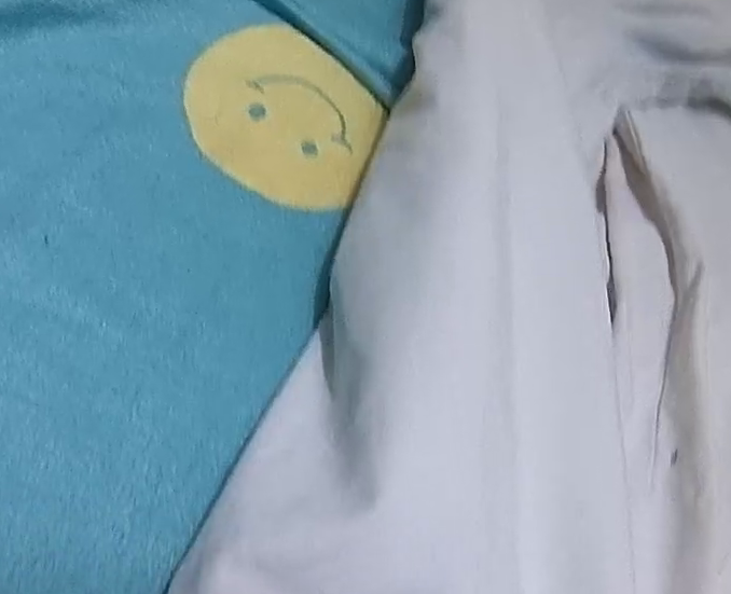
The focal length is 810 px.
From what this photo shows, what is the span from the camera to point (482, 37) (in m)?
0.29

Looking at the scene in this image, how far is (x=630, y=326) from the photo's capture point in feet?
0.85

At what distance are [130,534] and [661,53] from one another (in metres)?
0.37

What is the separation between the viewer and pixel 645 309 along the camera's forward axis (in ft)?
0.88

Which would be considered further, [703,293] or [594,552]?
[703,293]

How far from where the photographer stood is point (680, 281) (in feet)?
0.94

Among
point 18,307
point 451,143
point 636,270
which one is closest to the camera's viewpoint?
point 18,307

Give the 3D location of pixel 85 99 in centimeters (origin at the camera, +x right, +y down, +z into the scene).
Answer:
(-7.9, -6.1, 22.1)

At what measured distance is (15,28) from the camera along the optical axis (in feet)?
0.73

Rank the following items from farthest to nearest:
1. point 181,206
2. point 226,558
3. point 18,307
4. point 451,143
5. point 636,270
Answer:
point 636,270 → point 451,143 → point 181,206 → point 18,307 → point 226,558

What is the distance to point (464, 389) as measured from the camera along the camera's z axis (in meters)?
0.20

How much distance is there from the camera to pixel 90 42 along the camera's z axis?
0.759 ft

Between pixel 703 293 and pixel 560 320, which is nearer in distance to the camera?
pixel 560 320

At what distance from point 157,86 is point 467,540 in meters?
0.16

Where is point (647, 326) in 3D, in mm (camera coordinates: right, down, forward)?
(96, 6, 264)

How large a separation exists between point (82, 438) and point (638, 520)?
0.16 metres

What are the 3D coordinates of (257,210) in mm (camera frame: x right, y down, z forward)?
(-30, -25, 228)

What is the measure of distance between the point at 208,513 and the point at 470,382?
0.237 ft

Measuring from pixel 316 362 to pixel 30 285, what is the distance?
0.07 meters

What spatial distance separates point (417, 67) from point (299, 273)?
0.10m

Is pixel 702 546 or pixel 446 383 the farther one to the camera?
pixel 702 546

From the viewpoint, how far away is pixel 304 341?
21.4cm

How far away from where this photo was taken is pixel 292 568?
160 mm
